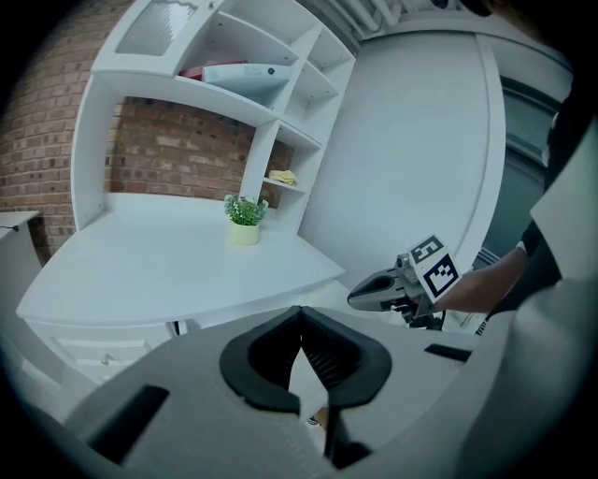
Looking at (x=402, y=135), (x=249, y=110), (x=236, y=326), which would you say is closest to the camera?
(x=236, y=326)

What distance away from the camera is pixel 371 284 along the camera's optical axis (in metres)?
0.26

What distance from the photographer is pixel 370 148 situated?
79.3cm

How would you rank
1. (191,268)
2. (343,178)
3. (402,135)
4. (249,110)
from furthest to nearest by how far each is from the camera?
(343,178), (402,135), (249,110), (191,268)

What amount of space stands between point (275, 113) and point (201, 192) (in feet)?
1.82

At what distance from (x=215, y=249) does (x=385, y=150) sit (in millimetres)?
1047

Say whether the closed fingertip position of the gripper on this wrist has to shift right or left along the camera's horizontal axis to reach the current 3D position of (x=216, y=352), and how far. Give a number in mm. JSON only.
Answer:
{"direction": "left", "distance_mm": 43}

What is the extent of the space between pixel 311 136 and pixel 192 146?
60.3 cm

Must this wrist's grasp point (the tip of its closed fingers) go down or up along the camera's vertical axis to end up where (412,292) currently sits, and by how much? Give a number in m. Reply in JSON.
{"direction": "down", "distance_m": 0.032}

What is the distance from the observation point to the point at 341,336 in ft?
0.20

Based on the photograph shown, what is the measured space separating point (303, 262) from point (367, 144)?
2.918 ft

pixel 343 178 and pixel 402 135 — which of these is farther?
pixel 343 178

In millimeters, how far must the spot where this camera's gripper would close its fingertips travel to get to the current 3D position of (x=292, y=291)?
313

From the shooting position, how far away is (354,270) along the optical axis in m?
0.90

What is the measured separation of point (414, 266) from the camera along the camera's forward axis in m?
0.18

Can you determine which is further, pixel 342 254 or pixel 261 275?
pixel 342 254

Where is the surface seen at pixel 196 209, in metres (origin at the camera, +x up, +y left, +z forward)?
(0.142, 0.527, 0.630)

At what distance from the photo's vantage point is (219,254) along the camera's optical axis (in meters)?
0.42

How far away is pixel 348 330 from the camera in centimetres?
6.3

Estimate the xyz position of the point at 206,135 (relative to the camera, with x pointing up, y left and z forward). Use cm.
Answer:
(52.1, 47.6, 55.5)

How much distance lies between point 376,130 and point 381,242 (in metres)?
0.75

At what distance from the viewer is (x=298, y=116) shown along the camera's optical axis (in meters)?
0.72

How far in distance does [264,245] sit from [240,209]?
0.597 ft

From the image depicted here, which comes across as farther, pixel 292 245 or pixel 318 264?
pixel 292 245

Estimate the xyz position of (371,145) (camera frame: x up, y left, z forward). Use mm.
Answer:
(606, -481, 784)

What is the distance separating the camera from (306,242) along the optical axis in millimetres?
764

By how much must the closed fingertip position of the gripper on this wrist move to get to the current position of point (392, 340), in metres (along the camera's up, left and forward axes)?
(0.005, -0.036, -0.060)
